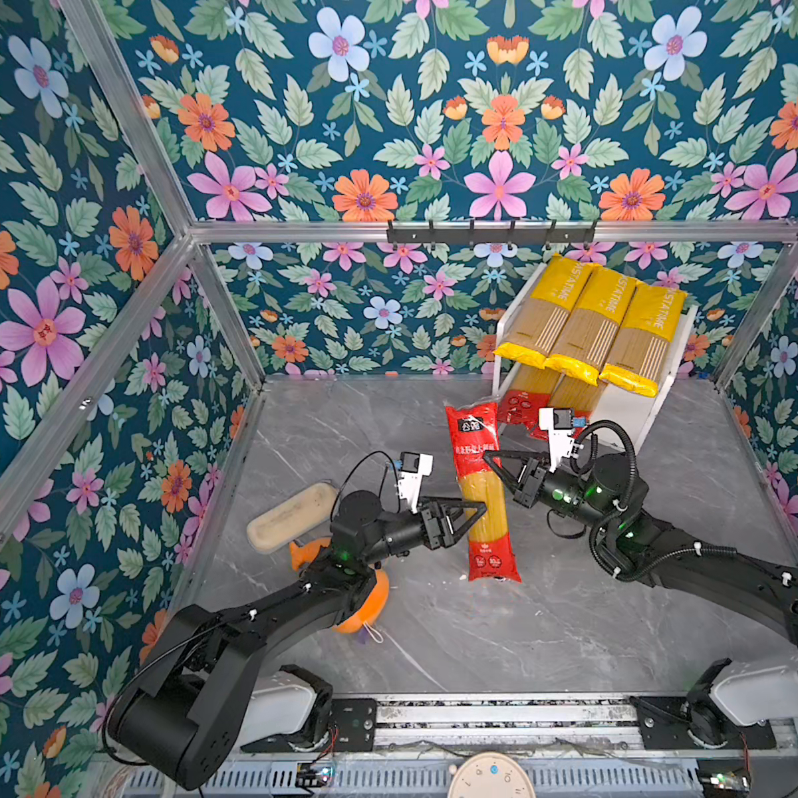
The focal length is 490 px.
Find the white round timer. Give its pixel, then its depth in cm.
(487, 774), 69.4 cm
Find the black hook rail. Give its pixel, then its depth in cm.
(553, 234), 93.6 cm
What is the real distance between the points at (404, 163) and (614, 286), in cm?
43.3
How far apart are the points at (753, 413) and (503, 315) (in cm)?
71.3
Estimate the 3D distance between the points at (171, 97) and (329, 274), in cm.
38.0
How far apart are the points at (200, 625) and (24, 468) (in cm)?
34.8
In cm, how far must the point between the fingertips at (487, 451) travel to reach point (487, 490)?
5.9
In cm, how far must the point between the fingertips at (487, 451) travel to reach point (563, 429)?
12.4
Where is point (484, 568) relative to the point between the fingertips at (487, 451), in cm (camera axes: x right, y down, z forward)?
-0.3, 18.6, 2.4
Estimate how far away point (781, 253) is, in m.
0.994
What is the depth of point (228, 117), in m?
0.805
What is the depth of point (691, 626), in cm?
85.5
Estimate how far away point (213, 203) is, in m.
0.919
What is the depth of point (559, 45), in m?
0.718
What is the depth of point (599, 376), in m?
0.751
